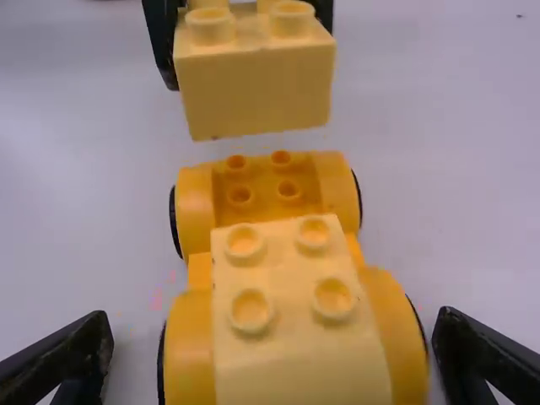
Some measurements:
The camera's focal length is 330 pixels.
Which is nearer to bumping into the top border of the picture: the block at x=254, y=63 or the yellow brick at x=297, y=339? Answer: the block
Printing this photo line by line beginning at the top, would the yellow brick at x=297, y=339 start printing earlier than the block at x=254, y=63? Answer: no
